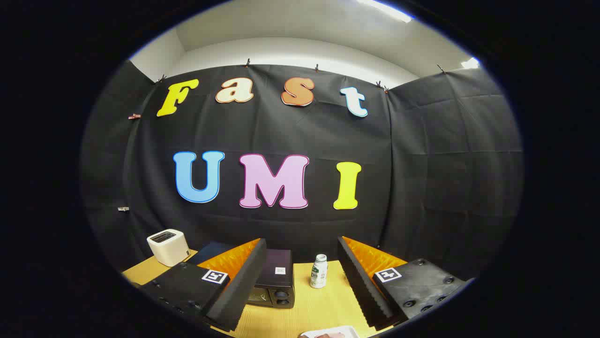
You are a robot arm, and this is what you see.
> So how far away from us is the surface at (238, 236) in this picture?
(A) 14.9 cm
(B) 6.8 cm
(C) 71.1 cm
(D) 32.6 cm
C
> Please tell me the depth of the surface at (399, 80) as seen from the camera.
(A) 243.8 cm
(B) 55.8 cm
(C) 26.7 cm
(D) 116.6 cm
D
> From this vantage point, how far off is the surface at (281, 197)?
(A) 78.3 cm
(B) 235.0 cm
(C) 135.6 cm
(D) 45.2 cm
A
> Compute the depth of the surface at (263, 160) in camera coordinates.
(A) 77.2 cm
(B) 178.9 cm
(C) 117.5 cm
A
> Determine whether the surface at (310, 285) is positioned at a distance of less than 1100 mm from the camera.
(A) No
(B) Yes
B
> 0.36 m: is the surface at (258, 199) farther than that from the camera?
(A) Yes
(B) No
A
